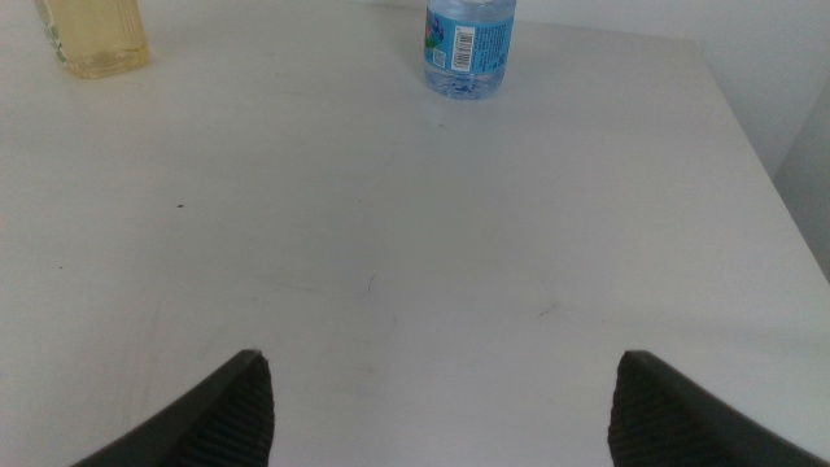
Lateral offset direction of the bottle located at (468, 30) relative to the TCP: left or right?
right
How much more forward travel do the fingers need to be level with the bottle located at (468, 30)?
about 14.2 inches
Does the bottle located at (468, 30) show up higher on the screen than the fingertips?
yes
